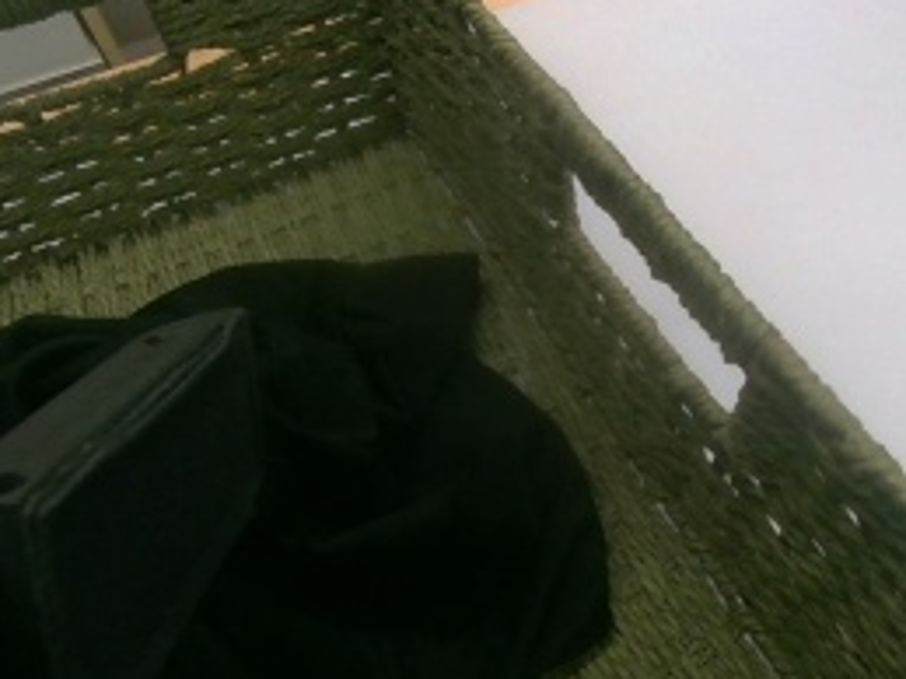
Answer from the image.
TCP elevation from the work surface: 15.0cm
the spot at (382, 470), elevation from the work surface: 4.7cm
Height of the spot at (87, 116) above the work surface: 6.4cm
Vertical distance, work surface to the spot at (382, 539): 5.4cm
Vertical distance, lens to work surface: 24.4cm
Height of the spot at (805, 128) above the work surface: 0.0cm
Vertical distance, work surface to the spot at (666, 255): 11.5cm
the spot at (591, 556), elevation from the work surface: 2.1cm
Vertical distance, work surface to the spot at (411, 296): 2.8cm
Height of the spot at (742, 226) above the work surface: 0.0cm
